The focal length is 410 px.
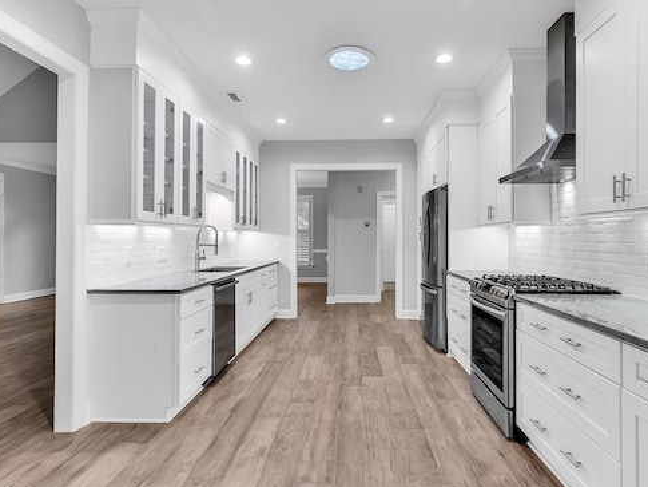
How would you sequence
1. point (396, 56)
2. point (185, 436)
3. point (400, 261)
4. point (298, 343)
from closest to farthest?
point (185, 436) → point (396, 56) → point (298, 343) → point (400, 261)

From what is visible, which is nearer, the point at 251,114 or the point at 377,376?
the point at 377,376

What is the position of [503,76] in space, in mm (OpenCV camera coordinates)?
(1551, -1440, 3465)

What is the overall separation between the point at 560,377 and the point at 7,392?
388 cm

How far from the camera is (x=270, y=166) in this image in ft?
20.7

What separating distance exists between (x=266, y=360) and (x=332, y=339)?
3.60 feet

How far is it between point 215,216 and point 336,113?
6.17 feet

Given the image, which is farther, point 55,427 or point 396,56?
point 396,56

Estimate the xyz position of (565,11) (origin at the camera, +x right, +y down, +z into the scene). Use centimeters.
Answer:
(160, -154, 263)

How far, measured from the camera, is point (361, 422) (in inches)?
108

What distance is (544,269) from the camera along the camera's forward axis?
3302 mm

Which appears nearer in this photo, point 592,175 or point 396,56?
point 592,175

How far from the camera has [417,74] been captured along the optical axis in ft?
12.3

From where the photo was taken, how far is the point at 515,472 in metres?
2.12

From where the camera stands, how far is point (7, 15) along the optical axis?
2126 mm

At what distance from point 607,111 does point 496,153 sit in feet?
5.19

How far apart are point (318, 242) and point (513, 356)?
8.36 meters

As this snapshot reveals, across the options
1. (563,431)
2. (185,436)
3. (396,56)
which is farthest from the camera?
(396,56)

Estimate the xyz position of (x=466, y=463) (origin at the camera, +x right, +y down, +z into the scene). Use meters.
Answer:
(0.77, 1.18, 2.22)

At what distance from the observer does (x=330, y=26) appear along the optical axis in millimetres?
2895

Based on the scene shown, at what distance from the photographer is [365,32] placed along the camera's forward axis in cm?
298

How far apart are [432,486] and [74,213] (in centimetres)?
259

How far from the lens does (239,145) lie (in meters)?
5.23
